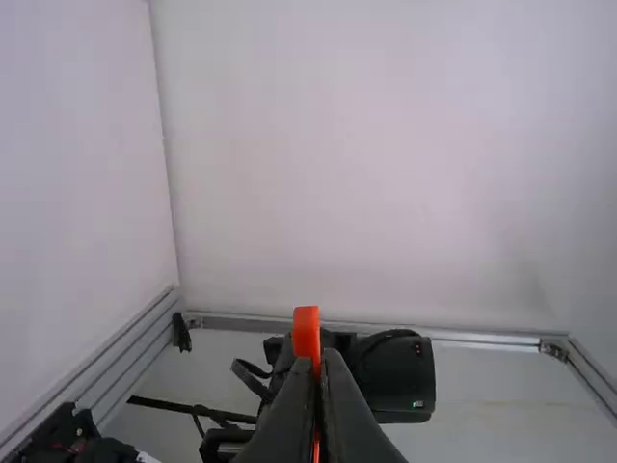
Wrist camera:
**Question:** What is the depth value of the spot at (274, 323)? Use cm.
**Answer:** 98.0 centimetres

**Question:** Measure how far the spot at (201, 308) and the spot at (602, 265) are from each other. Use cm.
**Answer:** 99.7 centimetres

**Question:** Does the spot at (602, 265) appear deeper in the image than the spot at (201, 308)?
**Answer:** nope

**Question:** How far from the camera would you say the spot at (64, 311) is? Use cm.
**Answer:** 62.3 centimetres

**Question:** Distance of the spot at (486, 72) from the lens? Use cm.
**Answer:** 77.5 centimetres

